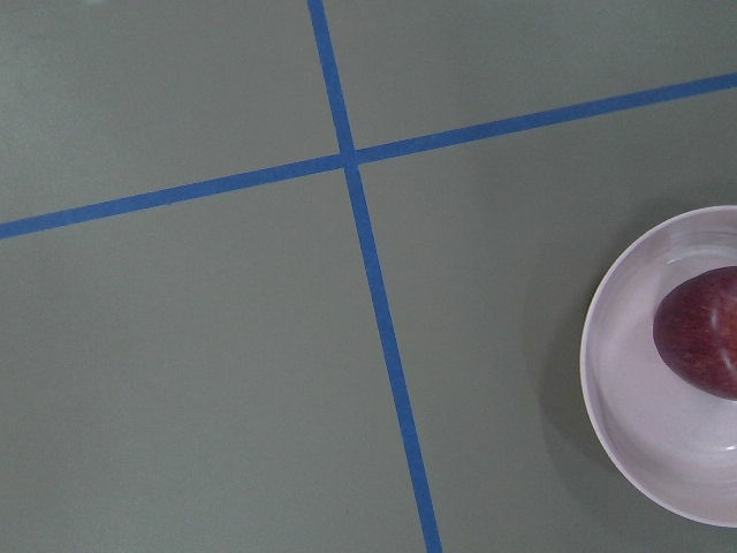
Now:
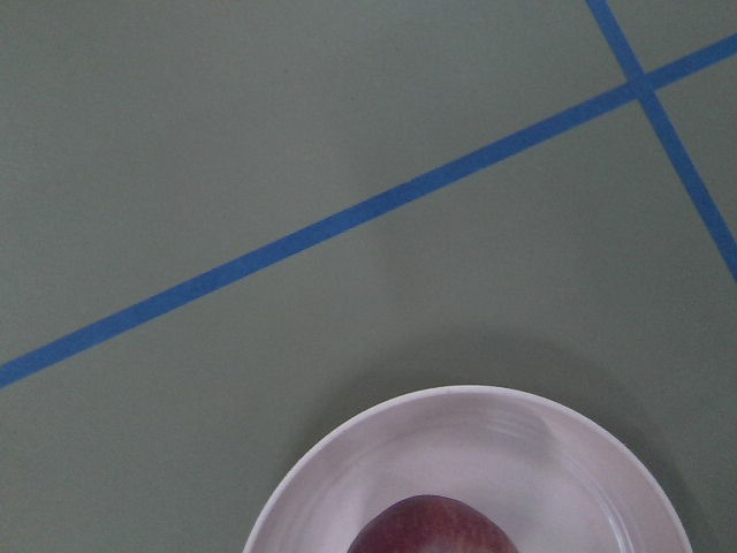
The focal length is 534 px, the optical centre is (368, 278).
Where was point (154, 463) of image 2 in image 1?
[526, 222]
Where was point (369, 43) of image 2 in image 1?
out of view
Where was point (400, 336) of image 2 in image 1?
[706, 177]
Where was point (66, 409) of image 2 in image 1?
[474, 172]
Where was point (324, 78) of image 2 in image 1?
out of view
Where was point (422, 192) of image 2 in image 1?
out of view
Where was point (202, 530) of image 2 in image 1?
[549, 273]
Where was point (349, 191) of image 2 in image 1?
[690, 71]
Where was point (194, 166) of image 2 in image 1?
[588, 28]
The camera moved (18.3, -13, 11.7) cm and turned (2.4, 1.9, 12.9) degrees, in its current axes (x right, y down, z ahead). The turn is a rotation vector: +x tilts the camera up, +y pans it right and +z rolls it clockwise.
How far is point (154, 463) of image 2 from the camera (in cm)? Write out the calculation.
Same point in image 1: (526, 222)
Lens distortion: small
Without the rotation = (526, 222) rotated by (-2.4, -1.9, -12.9) degrees = (493, 213)
Parallax in x = 493 − 154 = 339 px
Pixels from centre = 493 − 368 = 125 px
Depth = (focal length × move right − pixels from centre × move ahead) / parallax = (534 × 18.3 − 125 × 11.7) / 339 = (9772.2 − 1462.5) / 339 = 8309.7 / 339 = 24.5 cm
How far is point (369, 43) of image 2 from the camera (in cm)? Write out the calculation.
Same point in image 1: out of view, so can't triangulate
Depth ≈ 26.9 cm
